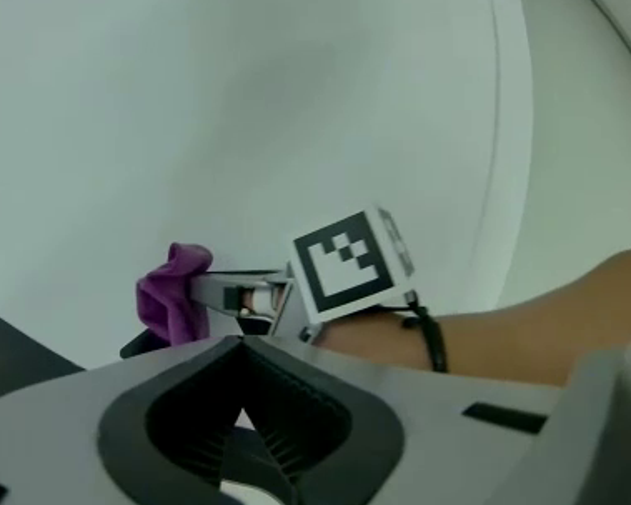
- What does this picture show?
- A person's arm reaches in from the right beside a hand-held gripper with a black-and-white square marker, which is holding a purple cloth against a pale surface.
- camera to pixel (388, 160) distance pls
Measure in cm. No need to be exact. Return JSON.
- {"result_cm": 34}
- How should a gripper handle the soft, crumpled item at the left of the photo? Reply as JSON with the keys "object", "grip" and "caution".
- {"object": "purple cloth", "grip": "pinch a fold of the fabric between the fingers", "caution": "keep loose fabric from snagging on nearby parts"}
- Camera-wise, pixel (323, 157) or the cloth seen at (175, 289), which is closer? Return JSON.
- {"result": "cloth seen at (175, 289)"}
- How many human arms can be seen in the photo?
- There is one human arm in view.
